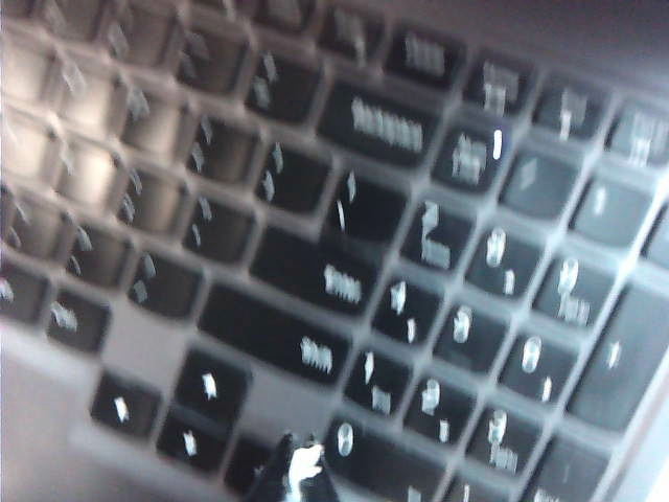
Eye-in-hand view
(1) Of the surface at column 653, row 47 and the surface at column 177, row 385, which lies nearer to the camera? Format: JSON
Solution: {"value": "surface at column 653, row 47"}
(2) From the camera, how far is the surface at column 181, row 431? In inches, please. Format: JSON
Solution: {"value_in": 5.0}
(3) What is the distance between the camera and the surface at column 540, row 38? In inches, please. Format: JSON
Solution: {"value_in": 3.9}
